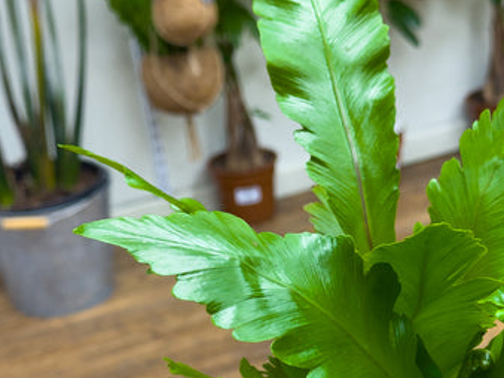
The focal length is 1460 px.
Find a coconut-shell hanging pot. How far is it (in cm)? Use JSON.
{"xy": [183, 79], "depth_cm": 239.6}
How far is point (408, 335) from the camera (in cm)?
103.5
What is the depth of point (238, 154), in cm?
271.6
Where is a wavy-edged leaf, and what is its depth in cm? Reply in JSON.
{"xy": [292, 307], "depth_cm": 100.8}
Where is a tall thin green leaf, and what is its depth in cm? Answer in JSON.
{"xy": [329, 72], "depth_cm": 108.5}
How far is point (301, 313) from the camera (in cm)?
101.0
